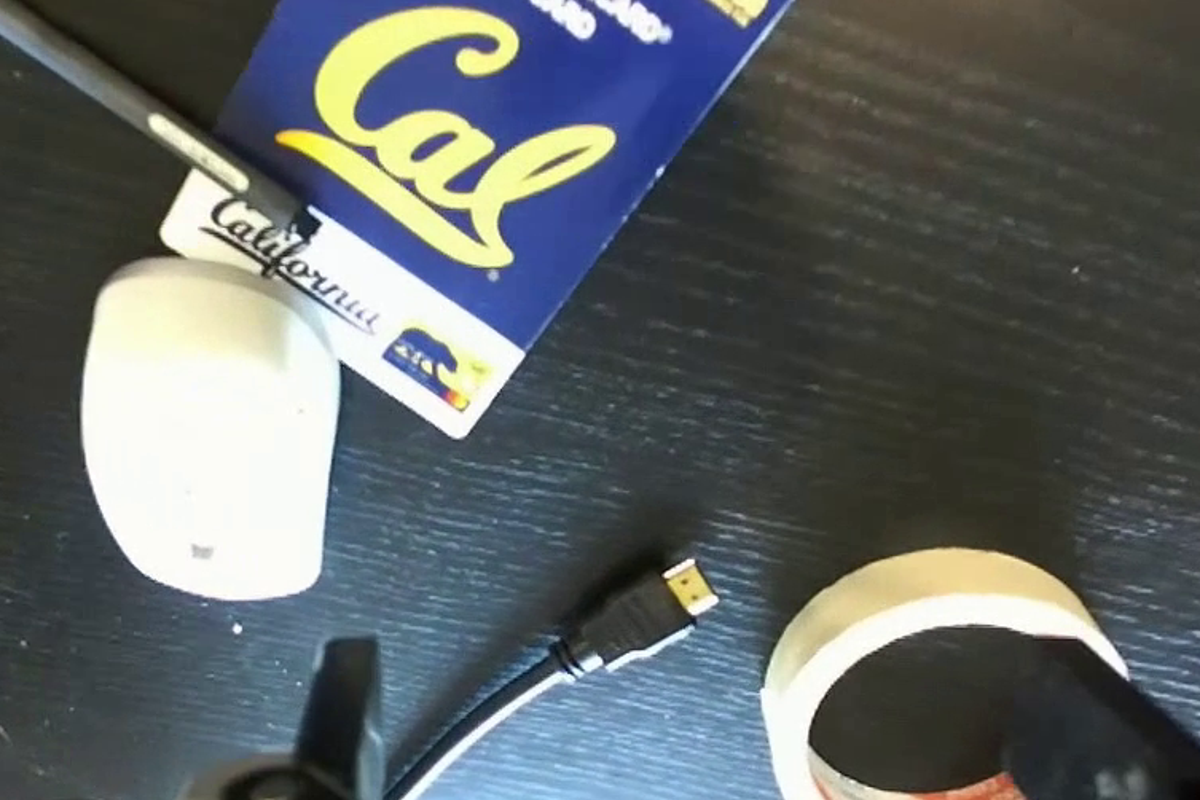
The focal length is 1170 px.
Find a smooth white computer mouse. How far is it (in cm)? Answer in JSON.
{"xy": [212, 378], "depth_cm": 27.8}
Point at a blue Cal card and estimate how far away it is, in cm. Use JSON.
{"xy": [474, 118], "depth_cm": 27.4}
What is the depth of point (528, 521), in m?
0.326
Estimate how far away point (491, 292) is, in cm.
29.5
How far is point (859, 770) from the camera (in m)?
0.357
